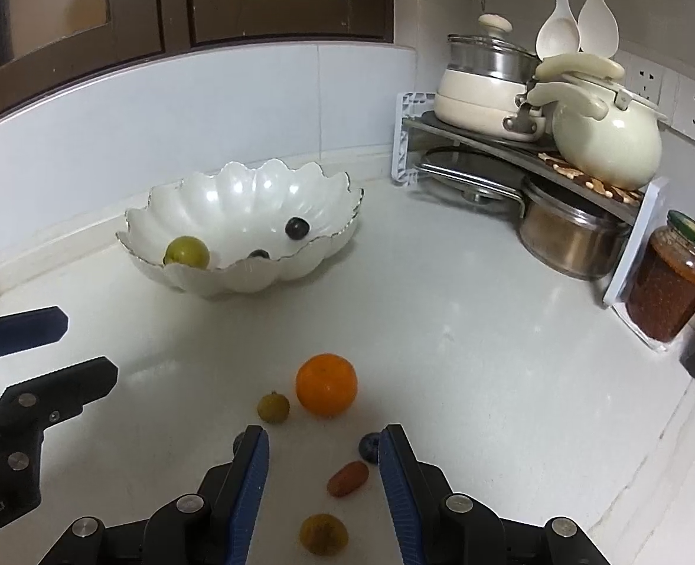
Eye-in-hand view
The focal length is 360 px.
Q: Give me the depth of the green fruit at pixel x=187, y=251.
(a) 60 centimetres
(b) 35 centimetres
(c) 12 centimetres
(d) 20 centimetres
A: b
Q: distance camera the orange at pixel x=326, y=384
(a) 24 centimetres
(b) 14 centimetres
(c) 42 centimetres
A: a
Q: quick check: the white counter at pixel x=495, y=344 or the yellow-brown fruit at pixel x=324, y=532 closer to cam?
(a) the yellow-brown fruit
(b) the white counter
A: a
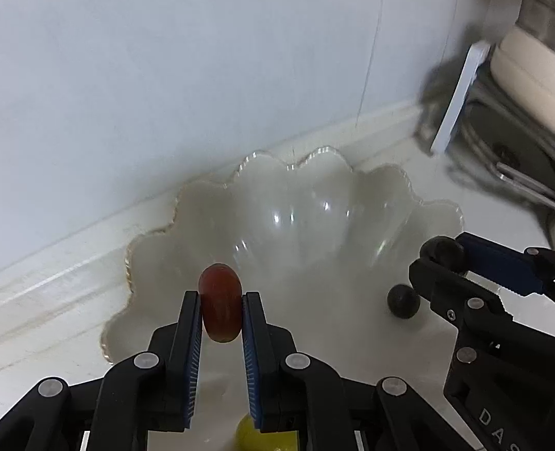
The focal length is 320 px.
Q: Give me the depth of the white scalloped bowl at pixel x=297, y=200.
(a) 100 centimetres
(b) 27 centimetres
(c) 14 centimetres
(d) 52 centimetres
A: b
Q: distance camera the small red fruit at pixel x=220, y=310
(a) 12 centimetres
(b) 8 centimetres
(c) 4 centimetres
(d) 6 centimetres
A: a
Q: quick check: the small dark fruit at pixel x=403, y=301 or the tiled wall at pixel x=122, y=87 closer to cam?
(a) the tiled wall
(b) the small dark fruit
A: a
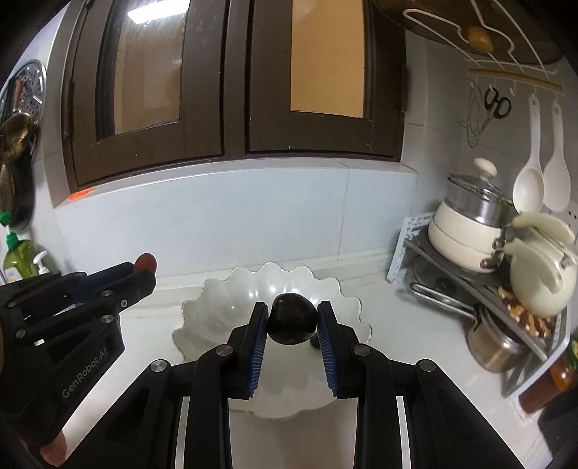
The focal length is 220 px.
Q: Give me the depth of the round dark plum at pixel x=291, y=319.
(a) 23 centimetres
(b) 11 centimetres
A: b
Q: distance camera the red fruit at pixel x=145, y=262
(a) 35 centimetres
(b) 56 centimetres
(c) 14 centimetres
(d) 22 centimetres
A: c
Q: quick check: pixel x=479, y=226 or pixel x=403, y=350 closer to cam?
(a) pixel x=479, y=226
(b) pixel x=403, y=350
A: a
